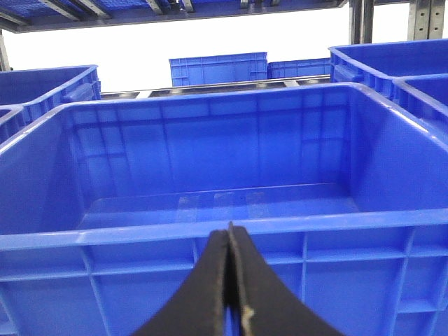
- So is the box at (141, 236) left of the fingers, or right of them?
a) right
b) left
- b
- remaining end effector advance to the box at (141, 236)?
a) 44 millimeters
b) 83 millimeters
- b
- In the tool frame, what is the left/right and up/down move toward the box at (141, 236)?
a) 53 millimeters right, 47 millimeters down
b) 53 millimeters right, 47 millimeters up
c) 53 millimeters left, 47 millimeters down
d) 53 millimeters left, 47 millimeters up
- c
